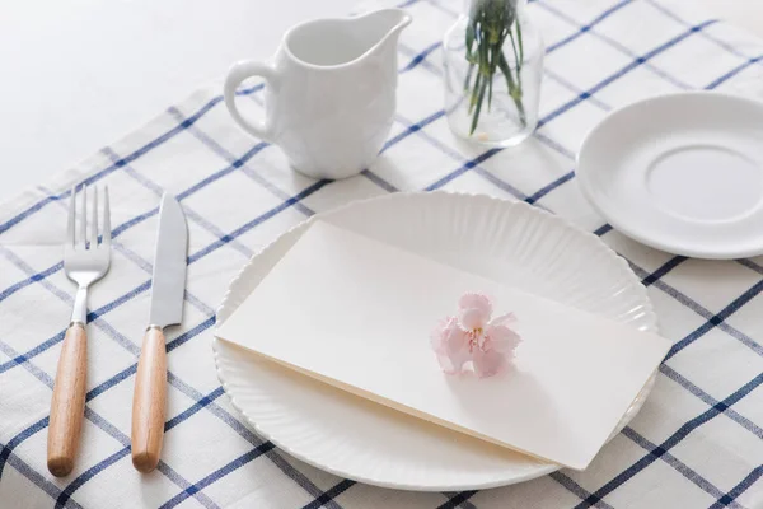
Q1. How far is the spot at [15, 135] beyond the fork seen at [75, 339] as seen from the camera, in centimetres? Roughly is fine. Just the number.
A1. 31

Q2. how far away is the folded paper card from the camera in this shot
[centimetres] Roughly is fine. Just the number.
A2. 93

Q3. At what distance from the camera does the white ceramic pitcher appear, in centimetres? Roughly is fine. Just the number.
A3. 102

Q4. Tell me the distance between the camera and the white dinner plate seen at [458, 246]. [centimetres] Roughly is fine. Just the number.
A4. 100

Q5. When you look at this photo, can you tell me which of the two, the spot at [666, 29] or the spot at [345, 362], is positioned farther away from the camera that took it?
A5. spot at [666, 29]

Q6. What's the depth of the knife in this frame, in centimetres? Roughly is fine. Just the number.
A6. 95

